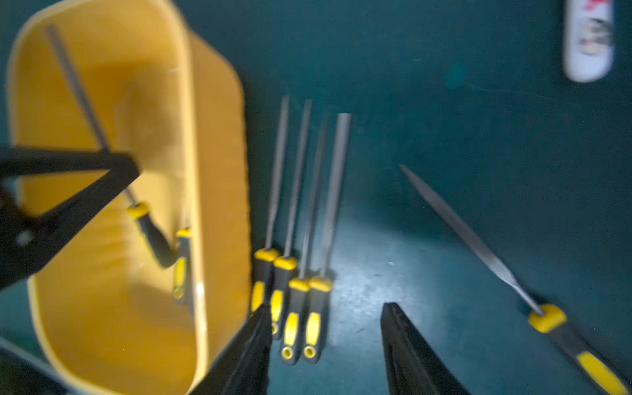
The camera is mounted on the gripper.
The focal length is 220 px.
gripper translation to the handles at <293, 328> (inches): left by 0.7, down by 3.0 and forward by 1.9
